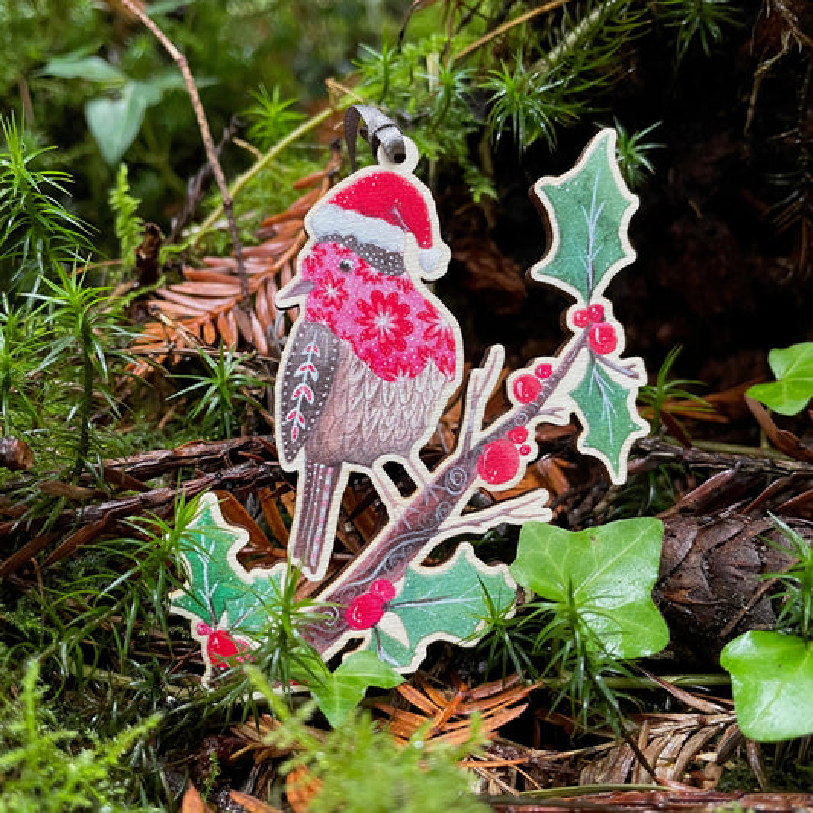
larger camera distance the surface at column 125, row 124 or the wooden ornament at pixel column 362, row 347 ... surface at column 125, row 124
the surface at column 385, row 313/the surface at column 658, row 38 closer to camera ... surface at column 385, row 313
the surface at column 345, row 314 observed depth (inches) ... 9.4
